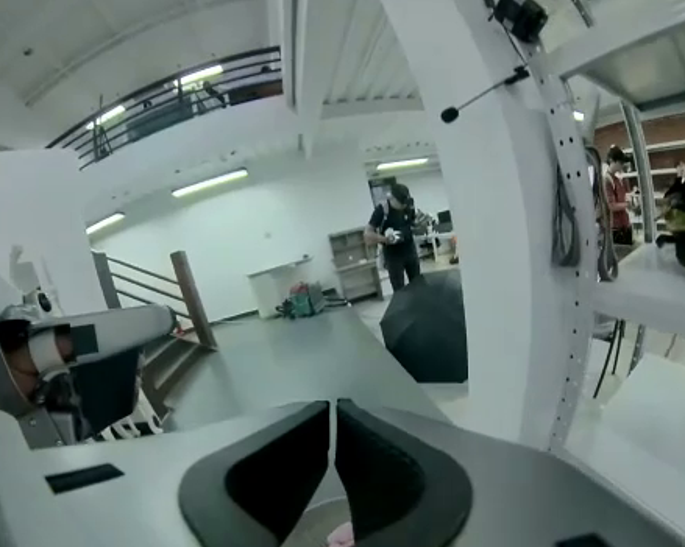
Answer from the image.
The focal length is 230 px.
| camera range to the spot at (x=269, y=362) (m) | 2.03 |
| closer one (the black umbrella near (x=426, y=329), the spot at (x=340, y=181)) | black umbrella near (x=426, y=329) |
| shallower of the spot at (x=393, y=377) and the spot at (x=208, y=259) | spot at (x=393, y=377) |
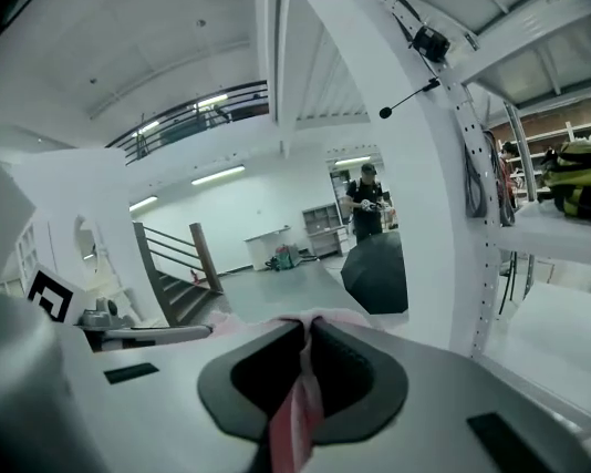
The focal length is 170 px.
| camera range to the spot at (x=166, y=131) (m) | 2.51 |
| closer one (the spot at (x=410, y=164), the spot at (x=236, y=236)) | spot at (x=410, y=164) |
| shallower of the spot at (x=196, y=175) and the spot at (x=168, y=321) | spot at (x=168, y=321) |
